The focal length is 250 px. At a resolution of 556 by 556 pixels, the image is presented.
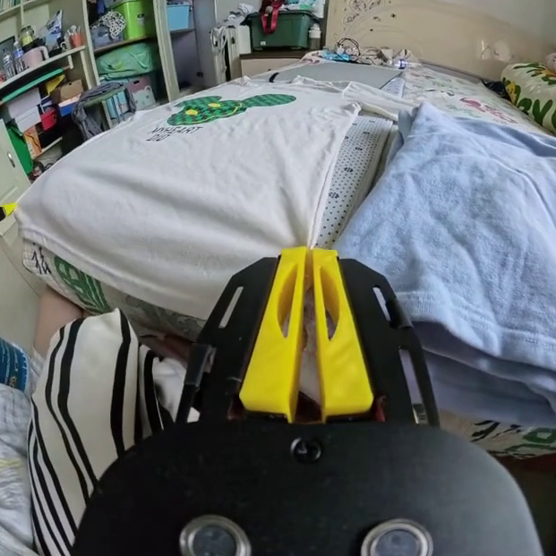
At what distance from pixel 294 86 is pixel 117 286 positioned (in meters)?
0.763

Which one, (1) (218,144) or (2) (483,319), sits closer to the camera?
(2) (483,319)

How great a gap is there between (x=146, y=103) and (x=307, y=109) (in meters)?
2.924

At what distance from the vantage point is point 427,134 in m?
0.275

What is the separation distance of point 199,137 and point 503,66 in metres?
2.981

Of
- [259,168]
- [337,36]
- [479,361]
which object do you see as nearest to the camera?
[479,361]

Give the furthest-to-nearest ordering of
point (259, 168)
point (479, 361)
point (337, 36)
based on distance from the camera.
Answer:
point (337, 36), point (259, 168), point (479, 361)

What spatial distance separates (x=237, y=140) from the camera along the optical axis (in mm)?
384

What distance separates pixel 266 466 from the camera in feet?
0.150

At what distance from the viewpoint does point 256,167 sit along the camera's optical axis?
1.041 ft

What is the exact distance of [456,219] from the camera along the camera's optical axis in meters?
0.200

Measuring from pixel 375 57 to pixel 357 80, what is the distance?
1294mm

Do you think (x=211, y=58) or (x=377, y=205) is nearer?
(x=377, y=205)

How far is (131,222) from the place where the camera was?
0.300m

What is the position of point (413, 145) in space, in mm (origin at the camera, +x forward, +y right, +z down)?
(269, 173, -171)

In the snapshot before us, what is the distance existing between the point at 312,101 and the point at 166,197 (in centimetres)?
46.5

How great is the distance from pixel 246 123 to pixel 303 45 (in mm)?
2468

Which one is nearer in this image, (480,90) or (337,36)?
(480,90)

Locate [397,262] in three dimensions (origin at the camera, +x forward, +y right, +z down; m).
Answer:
(0.194, 0.098, -0.011)

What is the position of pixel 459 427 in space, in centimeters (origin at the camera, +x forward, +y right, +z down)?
(22.3, 20.6, 18.5)

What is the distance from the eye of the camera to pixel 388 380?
2.45 inches

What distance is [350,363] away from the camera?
0.068 metres

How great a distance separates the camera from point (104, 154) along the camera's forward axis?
41.8cm
